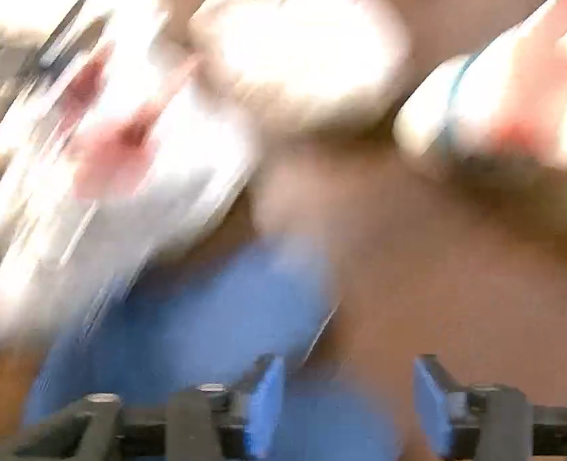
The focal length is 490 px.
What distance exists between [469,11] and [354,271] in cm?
27.7

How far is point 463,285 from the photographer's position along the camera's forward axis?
298 millimetres

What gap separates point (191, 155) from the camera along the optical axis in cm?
33.8

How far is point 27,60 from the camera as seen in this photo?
21.2 centimetres

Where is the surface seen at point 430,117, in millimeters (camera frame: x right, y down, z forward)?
(94, -74, 312)

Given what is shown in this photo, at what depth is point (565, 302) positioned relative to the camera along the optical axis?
269 millimetres

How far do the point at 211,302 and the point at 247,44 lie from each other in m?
0.222

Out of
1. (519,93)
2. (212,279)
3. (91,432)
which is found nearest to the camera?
(91,432)

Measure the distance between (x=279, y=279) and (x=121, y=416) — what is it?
24.1 cm

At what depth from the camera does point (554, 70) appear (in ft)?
0.882

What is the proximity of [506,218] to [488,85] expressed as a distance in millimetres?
93

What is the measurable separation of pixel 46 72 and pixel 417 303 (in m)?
0.249

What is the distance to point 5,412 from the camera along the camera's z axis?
14.53 inches

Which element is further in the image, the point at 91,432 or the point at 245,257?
the point at 245,257

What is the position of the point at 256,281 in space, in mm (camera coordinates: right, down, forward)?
(-17, 33, 327)

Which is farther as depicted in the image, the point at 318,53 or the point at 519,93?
the point at 318,53

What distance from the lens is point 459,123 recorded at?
0.278 metres

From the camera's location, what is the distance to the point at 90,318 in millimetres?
340

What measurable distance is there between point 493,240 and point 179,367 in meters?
0.218

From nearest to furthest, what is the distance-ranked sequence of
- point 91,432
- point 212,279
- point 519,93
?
point 91,432, point 519,93, point 212,279

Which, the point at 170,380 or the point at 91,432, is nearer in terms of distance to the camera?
the point at 91,432

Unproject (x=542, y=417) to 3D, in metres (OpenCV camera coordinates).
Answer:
(0.047, 0.035, 0.080)

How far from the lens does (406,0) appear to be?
0.448 meters
